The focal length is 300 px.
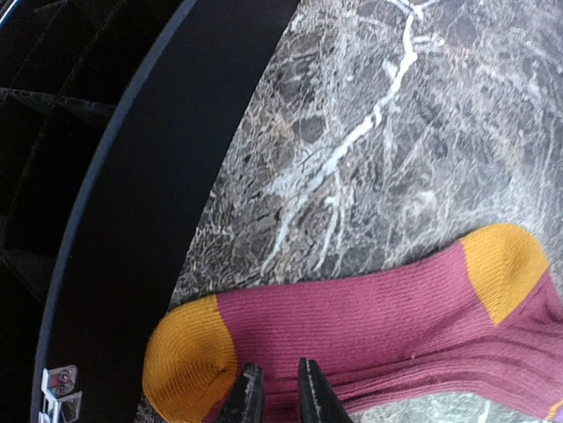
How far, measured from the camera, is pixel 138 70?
8.4 centimetres

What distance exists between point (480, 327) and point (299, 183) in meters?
0.107

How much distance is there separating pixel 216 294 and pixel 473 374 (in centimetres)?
11.5

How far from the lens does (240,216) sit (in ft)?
0.485

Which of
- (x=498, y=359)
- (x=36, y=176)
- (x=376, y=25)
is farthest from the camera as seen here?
(x=376, y=25)

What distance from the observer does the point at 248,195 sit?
14.9 cm

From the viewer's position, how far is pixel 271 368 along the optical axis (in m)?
0.121

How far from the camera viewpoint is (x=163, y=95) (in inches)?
3.70

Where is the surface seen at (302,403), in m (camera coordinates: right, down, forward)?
(0.007, 0.048, 0.066)

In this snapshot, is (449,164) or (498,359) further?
(449,164)

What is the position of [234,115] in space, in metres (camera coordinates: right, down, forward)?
(-0.020, -0.050, 0.149)

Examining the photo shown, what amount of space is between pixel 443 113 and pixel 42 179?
0.215 metres

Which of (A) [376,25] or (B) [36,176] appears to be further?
(A) [376,25]

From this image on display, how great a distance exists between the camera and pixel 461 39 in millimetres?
142

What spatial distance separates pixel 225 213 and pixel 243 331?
0.190 ft

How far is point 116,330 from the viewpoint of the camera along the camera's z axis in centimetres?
10.6

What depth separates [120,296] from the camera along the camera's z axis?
105mm

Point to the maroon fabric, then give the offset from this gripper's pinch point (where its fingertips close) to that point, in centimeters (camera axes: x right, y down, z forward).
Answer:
(369,308), offset (3.8, -1.3, 2.7)
